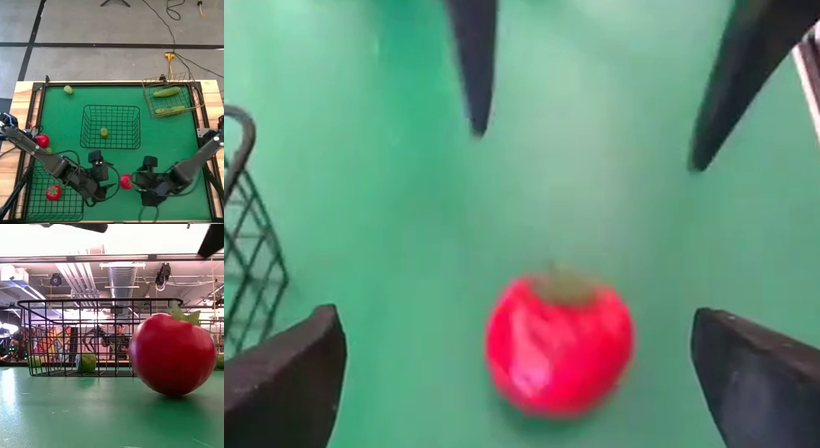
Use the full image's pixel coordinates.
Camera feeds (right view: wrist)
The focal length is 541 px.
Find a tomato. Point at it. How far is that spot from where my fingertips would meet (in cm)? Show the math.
Where the fingertips would meet: at (523, 331), depth: about 11.0 cm
Tomato: at (560, 342), depth: about 22.4 cm
Ahead = object depth - fingertip depth = 22.4 - 11.0 = 11.4 cm
Right of the fingertips: about 2.6 cm
Down from the fingertips: about 2.4 cm
Straight-line distance = sqrt(ahead^2 + right^2 + down^2) = sqrt(11.4^2 + 2.6^2 + 2.4^2) = 11.9 cm
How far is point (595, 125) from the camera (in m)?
0.37
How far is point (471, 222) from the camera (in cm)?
33.4
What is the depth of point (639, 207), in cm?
33.0
